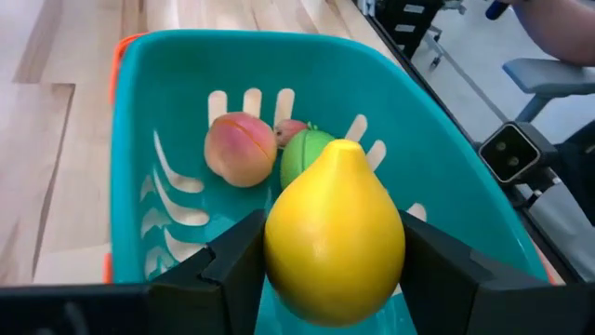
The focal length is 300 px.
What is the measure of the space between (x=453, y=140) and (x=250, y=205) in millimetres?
156

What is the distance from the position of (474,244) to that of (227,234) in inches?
5.51

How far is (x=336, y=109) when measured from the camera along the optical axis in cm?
25.9

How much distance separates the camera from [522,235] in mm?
140

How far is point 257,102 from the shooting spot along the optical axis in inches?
10.16

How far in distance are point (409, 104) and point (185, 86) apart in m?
0.161

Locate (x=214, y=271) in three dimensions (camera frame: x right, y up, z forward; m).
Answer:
(-0.018, -0.021, 0.063)

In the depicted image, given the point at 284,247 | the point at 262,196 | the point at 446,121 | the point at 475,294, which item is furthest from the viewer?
the point at 262,196

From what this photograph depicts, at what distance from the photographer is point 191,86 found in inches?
8.92

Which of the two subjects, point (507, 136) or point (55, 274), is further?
point (507, 136)

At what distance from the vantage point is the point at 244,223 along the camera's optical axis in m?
0.092

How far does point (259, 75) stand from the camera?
0.805 ft

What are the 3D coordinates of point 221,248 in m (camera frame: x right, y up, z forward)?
(-0.019, -0.019, 0.074)

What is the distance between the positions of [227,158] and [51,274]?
0.494 feet

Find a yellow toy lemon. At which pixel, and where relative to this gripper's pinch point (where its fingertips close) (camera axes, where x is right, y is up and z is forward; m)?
(336, 244), offset (-0.001, 0.000, -0.030)

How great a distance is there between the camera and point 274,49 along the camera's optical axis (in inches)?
9.17

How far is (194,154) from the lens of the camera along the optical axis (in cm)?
24.4
